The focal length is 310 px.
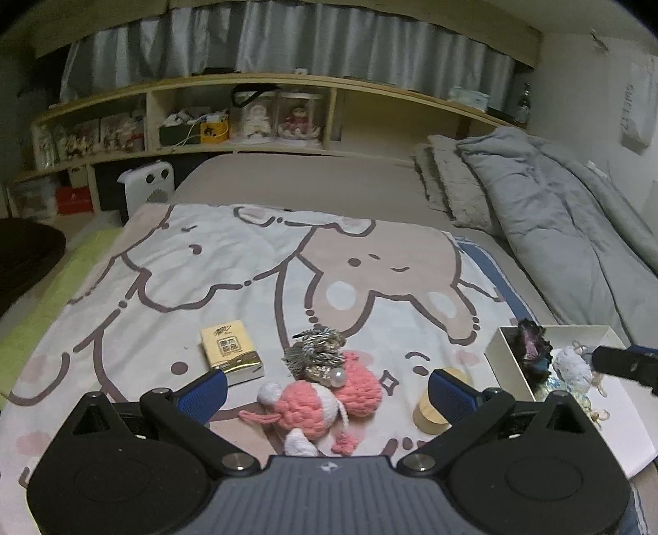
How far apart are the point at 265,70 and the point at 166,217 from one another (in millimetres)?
978

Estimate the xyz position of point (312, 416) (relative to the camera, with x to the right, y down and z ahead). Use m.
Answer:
(-0.013, 0.099, 0.247)

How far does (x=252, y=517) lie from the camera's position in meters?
0.044

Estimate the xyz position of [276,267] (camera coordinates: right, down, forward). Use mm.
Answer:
(-83, -52, 490)

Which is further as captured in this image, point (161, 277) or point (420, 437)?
point (161, 277)

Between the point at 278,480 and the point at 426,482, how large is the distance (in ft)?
0.100

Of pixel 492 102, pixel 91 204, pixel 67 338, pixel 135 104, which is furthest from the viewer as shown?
pixel 492 102

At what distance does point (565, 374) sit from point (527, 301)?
0.794 feet

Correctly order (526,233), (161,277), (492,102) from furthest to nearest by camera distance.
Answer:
(492,102)
(526,233)
(161,277)

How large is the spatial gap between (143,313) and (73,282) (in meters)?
0.412

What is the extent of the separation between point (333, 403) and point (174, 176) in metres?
1.140

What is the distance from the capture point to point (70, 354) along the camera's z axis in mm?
269

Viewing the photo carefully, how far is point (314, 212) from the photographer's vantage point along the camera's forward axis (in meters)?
0.648

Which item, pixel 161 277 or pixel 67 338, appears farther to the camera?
pixel 161 277

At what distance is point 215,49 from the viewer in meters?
0.981

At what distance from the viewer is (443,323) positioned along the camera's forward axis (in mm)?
436

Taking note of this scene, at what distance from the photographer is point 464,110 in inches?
37.03

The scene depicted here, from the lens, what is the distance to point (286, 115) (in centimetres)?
104.4

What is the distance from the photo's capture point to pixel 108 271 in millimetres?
405

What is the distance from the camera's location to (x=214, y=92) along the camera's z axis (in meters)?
1.040

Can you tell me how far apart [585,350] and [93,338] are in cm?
71.2

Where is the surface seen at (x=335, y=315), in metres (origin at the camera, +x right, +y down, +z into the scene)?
(0.011, 0.022, 0.421)
